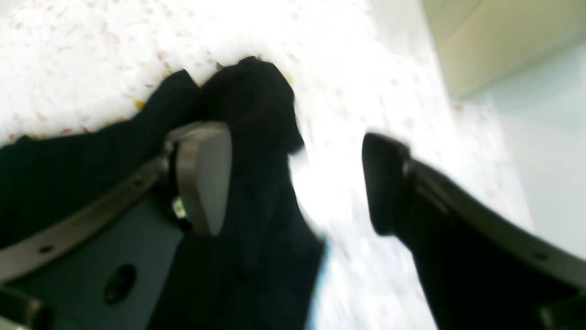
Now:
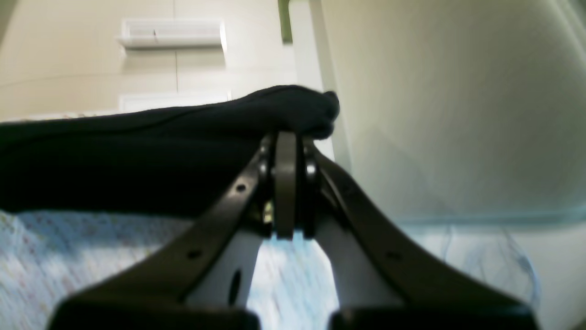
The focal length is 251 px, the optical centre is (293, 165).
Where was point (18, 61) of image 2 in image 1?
out of view
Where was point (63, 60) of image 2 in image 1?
out of view
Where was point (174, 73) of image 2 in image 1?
out of view
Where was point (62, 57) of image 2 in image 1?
out of view
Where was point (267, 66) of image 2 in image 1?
out of view
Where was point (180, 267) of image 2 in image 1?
on the gripper
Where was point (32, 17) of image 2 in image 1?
out of view
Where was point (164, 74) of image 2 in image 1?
out of view
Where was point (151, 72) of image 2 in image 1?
out of view
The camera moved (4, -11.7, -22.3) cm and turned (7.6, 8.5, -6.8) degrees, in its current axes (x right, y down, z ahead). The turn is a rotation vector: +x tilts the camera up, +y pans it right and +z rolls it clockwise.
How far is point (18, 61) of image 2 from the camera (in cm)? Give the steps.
Same point in image 1: out of view, so can't triangulate
Depth: about 52.9 cm
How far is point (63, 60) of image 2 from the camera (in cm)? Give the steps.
Same point in image 1: out of view, so can't triangulate
Depth: about 54.4 cm
